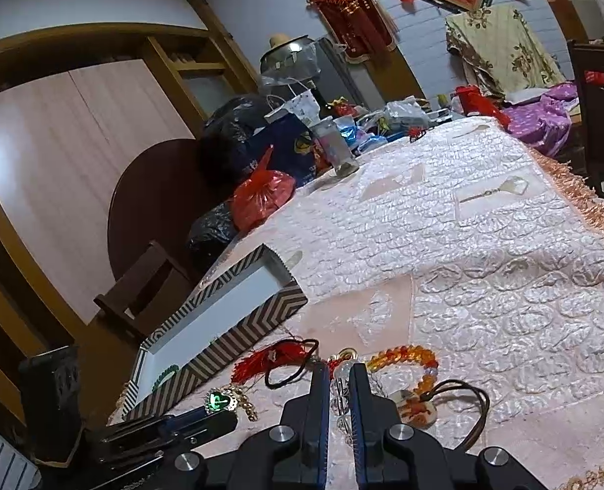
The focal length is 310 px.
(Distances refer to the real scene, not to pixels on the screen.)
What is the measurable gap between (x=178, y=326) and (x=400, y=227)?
17.66 inches

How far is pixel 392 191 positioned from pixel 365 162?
34.2 cm

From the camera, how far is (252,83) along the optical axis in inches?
103.23

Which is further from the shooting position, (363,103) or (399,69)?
(399,69)

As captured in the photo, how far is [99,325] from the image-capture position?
82.7 cm

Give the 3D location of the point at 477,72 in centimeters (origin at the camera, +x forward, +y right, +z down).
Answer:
(210.1, 148.3, -164.0)

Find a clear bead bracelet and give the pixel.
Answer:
(339, 392)

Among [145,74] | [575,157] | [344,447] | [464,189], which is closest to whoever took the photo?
[344,447]

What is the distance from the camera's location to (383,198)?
0.55m

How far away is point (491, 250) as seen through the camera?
0.25 m

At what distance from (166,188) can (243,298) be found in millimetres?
1177

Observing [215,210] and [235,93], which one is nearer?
[215,210]

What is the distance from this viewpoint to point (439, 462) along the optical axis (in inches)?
2.00

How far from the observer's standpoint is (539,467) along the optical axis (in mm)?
91

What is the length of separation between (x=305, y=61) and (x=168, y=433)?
2.20m

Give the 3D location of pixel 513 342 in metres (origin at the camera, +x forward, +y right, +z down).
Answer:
(0.171, 0.151, 0.064)

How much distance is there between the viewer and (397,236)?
1.311 feet

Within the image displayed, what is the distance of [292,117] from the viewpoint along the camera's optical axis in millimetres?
996
